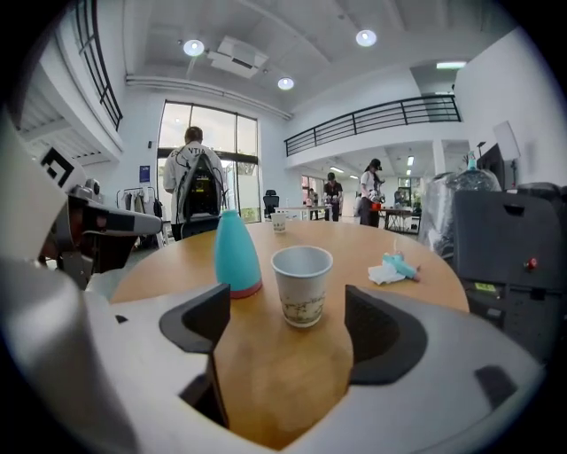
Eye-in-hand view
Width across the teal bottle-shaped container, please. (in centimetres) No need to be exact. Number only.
7

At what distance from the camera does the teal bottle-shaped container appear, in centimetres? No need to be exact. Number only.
19

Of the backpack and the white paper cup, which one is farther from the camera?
backpack

